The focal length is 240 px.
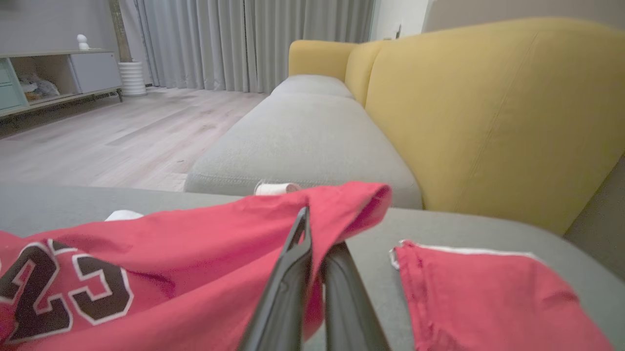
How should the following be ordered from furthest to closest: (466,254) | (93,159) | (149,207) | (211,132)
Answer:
1. (211,132)
2. (93,159)
3. (149,207)
4. (466,254)

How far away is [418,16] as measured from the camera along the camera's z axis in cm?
148.6

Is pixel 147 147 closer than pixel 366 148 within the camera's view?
No

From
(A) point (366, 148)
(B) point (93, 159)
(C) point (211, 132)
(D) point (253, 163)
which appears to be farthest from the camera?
(C) point (211, 132)

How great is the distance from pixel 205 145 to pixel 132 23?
9.092 feet

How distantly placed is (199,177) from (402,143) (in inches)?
23.44

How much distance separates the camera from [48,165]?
1197 mm

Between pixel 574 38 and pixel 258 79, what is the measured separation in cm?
351.1

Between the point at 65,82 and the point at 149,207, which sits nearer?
the point at 149,207

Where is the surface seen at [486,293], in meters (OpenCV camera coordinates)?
(0.141, 0.080, 0.191)

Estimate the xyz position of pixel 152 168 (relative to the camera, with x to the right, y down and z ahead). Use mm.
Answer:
(-829, -135, 1234)

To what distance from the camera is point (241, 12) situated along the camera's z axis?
295.8 centimetres

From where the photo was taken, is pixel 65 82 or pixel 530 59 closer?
pixel 530 59

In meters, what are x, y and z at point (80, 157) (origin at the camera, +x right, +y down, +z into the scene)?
(-1.295, -0.208, 1.300)

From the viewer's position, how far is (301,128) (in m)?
0.734

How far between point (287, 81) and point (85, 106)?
79.05 inches

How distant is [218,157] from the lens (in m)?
0.563

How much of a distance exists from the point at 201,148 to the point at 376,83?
43.53 inches

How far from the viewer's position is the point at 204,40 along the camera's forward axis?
3.112 m

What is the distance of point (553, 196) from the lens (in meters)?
0.453

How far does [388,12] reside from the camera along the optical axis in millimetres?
2195

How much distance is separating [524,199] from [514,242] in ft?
0.572

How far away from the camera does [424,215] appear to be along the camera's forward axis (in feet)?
1.291
